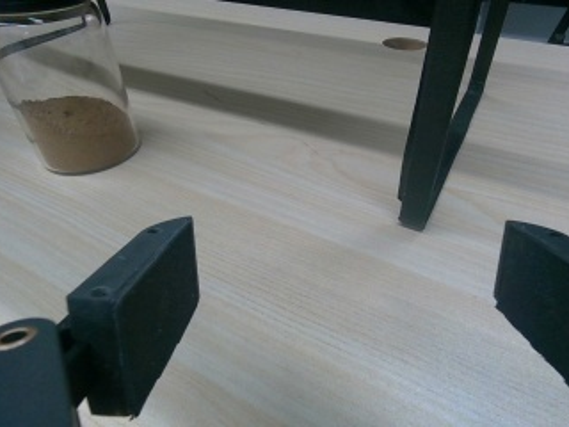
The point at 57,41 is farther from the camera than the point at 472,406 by 10.2 cm.
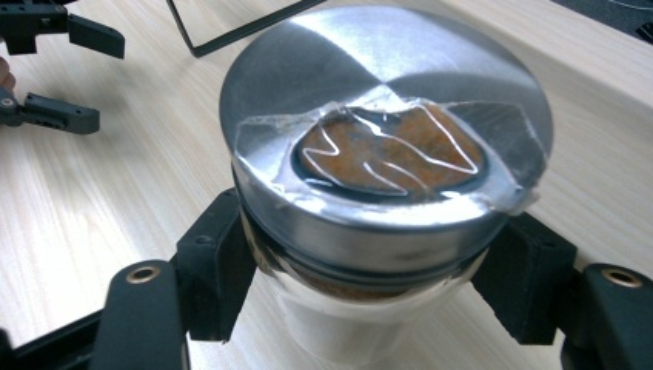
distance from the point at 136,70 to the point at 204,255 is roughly 35.6 cm
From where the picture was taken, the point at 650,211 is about 26.2 cm away.
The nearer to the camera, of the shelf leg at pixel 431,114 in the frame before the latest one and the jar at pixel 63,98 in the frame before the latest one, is the shelf leg.
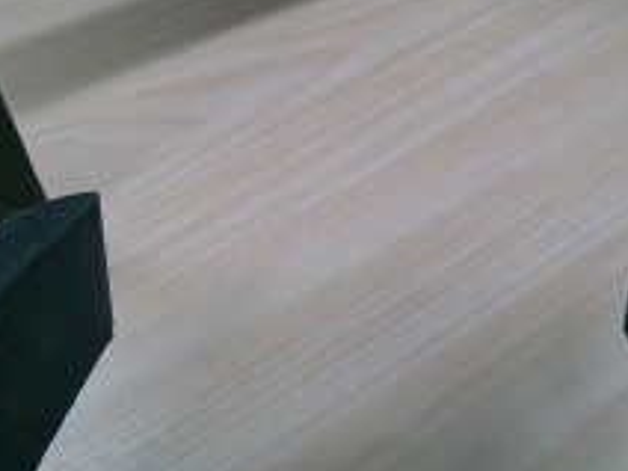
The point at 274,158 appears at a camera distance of 18.9 cm.
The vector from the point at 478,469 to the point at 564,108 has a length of 12.0 cm.
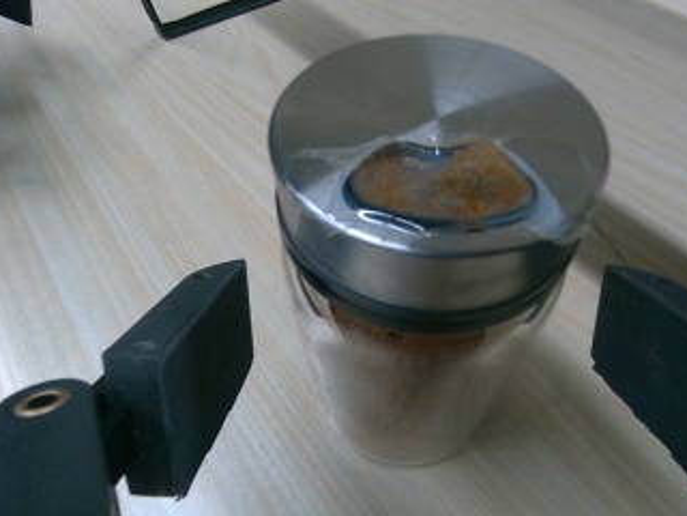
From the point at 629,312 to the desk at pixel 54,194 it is 25.0 cm.
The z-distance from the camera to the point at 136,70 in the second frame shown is 34.9 cm.
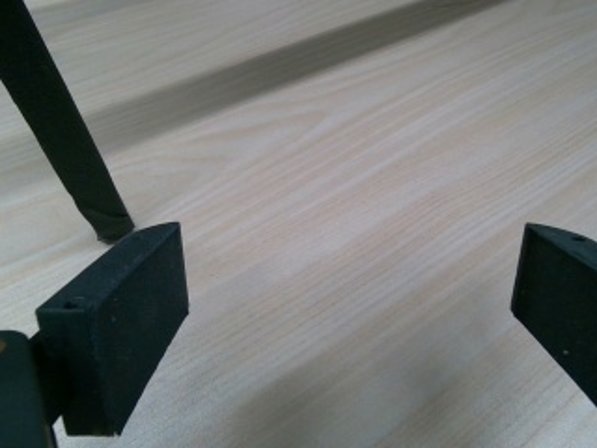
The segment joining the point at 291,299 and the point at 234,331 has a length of 2.2 cm.
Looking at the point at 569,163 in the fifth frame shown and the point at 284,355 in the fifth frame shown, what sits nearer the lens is the point at 284,355 in the fifth frame shown.
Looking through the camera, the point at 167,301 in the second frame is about 5.8 cm away.
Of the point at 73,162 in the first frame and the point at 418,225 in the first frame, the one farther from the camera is the point at 73,162 in the first frame.
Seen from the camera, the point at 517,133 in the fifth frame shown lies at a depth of 19.7 cm.
